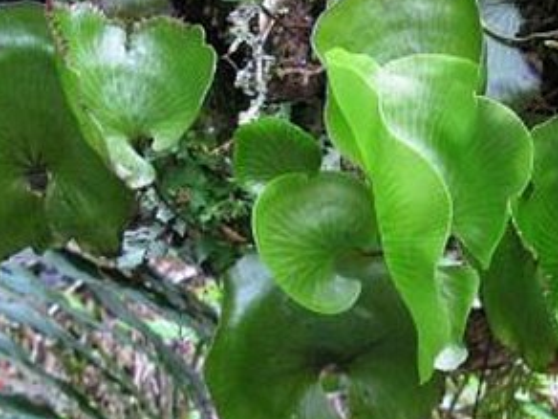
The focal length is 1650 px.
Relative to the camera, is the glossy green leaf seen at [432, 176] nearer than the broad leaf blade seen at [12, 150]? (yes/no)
Yes.
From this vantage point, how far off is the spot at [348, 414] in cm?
53.6 cm.
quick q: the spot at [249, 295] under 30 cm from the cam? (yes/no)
No.
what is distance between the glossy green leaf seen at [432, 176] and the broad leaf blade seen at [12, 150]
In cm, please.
16.7 cm.
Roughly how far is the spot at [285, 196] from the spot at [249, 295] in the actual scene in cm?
5.2 cm.
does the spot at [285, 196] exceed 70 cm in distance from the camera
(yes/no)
No.
